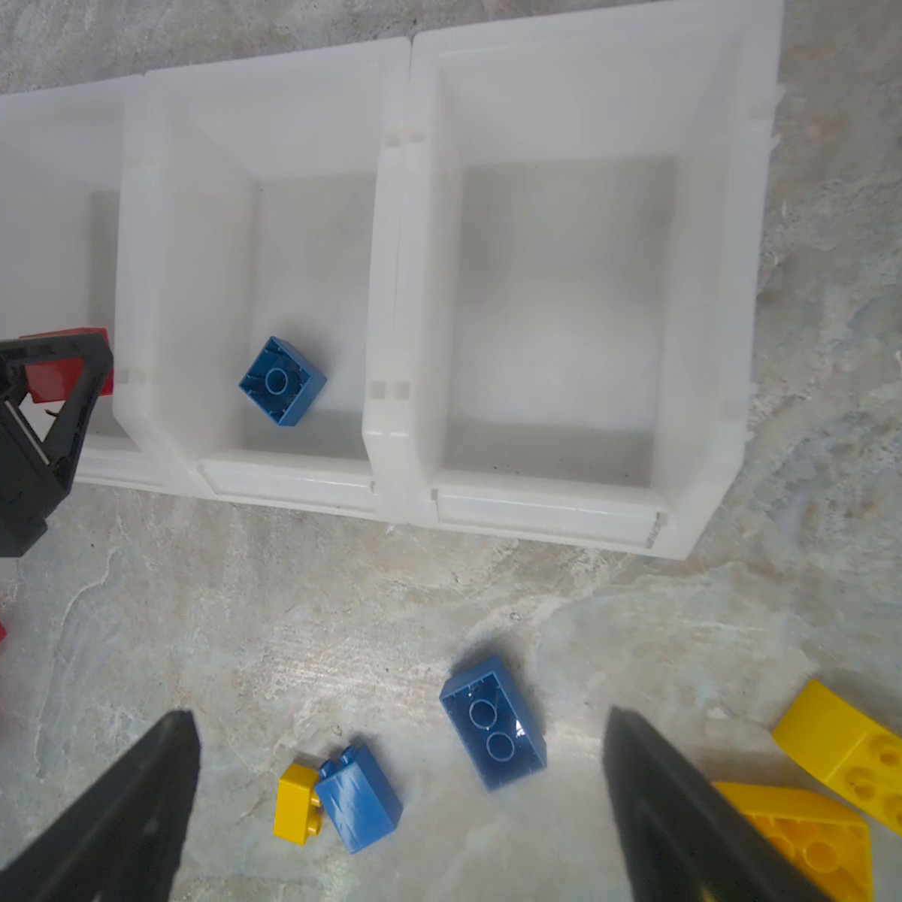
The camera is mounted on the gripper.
If the camera pans right, will the small yellow lego brick located at <882, 775> drift toward the middle of the frame? Answer: yes
To make the blue lego located at <481, 700>'s bounding box enclose the small yellow lego brick located at <882, 775> as well, do you extend it on the left or right side? Answer: right
